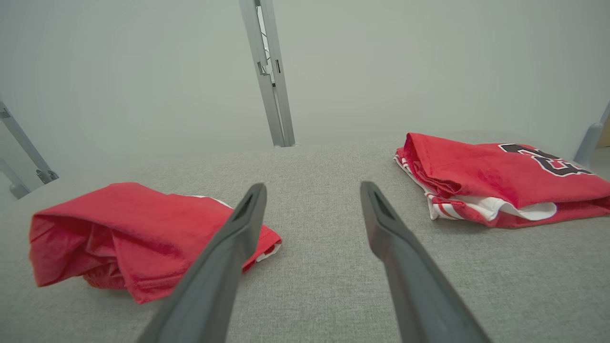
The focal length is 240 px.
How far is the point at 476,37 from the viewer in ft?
1.939

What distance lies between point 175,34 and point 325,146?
0.556 metres

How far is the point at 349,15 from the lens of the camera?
1.943 ft

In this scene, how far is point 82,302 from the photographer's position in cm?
22.5

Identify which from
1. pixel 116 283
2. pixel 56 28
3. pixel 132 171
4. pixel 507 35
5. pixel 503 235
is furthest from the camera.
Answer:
pixel 56 28

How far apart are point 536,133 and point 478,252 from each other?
2.498 feet

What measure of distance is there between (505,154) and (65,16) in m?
1.096

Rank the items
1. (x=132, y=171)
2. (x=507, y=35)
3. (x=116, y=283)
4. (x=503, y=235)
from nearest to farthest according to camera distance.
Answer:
(x=116, y=283), (x=503, y=235), (x=132, y=171), (x=507, y=35)

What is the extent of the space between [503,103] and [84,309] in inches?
38.24

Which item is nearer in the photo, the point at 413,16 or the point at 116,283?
the point at 116,283

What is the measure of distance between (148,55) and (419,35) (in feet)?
2.509

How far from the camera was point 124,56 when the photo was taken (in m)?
0.688

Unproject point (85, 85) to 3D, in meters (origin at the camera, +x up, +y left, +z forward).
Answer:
(0.280, 0.718, 0.743)

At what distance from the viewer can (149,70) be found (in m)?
0.703

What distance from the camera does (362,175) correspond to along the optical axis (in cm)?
34.3

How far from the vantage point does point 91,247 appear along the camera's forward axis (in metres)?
0.176

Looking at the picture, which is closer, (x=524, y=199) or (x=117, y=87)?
(x=524, y=199)

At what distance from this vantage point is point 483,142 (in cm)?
40.0

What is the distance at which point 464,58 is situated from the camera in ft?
2.028

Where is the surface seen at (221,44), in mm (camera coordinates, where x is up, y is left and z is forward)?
(355, 231, 652)

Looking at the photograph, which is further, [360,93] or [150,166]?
[360,93]

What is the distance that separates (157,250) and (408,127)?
0.730 m

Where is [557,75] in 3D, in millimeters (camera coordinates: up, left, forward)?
(265, -702, 613)
